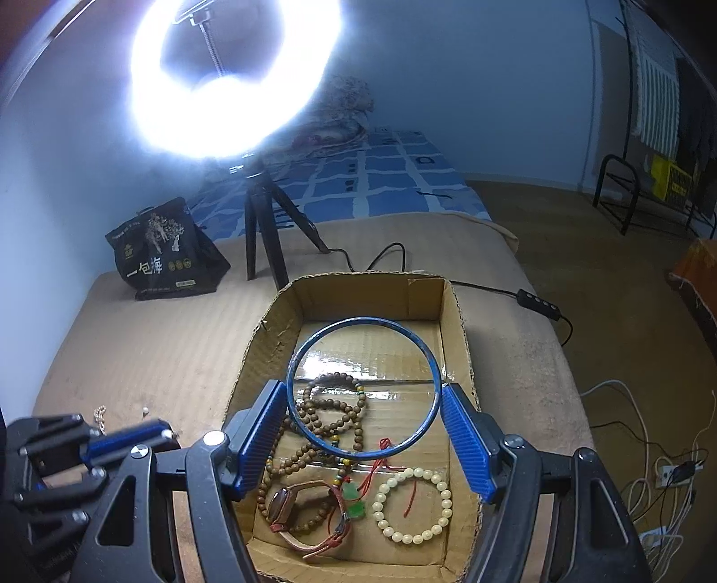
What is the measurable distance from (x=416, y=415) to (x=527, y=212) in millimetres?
1327

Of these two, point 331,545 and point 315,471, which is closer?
point 331,545

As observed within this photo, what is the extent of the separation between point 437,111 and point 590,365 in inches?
54.77

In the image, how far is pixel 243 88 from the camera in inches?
7.51

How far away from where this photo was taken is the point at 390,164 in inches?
30.33

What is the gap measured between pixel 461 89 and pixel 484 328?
1.478 metres

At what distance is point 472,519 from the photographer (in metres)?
0.119

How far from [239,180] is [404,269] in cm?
87.0

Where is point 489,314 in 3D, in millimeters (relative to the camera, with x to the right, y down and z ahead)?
(153, 4, 303)

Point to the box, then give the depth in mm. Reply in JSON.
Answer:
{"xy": [313, 298], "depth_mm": 295}

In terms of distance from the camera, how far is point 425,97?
111.0 centimetres

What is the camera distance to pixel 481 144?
1269 millimetres

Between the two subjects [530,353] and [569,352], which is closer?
[530,353]

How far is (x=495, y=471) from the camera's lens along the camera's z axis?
6.5 centimetres

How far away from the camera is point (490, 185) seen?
1372 mm

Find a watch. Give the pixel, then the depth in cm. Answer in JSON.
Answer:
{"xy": [287, 504], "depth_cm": 16.1}

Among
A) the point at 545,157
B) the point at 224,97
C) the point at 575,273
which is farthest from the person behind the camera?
the point at 545,157

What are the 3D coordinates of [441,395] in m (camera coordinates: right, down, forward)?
(0.036, 0.037, 0.116)

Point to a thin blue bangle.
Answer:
(364, 319)

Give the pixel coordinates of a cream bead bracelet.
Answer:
(412, 504)

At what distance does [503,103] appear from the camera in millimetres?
1056
